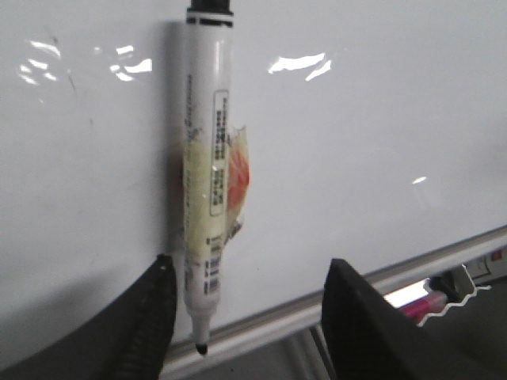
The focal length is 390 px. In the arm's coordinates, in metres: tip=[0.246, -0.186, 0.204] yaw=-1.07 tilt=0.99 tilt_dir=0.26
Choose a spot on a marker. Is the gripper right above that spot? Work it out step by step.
Marker: pixel (208, 17)
Spot straight below the gripper: (201, 326)
Offset right in the image ~ -0.029 m
Offset up in the image ~ 0.070 m
Image right, in the arm's axes = (cos(yaw), sin(yaw)) = (cos(-1.07), sin(-1.07)) = (0.480, -0.877)
Image up, in the arm's axes = (-sin(yaw), cos(yaw)) = (0.877, 0.480)
Move = offset right * image right + offset up * image up = -0.029 * (0.480, -0.877) + 0.070 * (0.877, 0.480) = (0.047, 0.059) m
Target = tip + move = (0.246, -0.186) + (0.047, 0.059) = (0.293, -0.127) m
Length of the move = sqrt(0.047**2 + 0.059**2) = 0.075 m
Lined up (within 0.02 m)? 0.075 >= 0.02, so no
